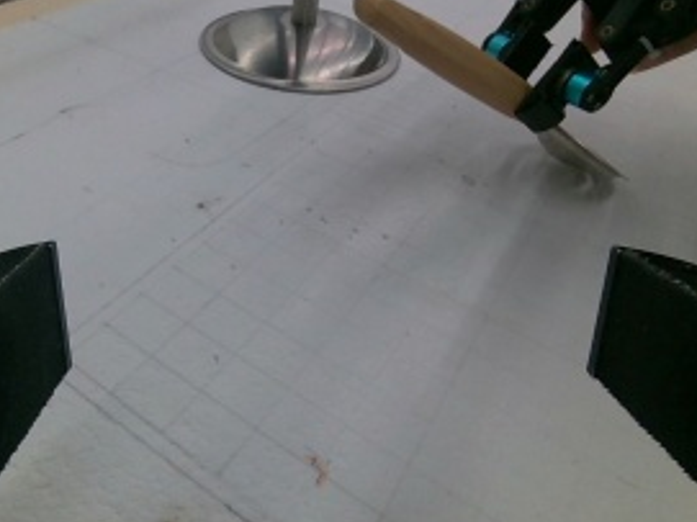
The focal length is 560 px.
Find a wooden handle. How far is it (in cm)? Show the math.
Position in the image: (425, 39)
Edges: (427, 67), (451, 31)
Span in the image = √((451 - 427)² + (67 - 31)²) = 43 px
Real span ≈ 1.8 cm
Depth = focal length · real span / span in the image = 560 · 1.8 / 43 = 23.4 cm
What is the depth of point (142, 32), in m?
0.434
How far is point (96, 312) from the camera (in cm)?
22.0
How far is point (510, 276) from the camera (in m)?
0.260
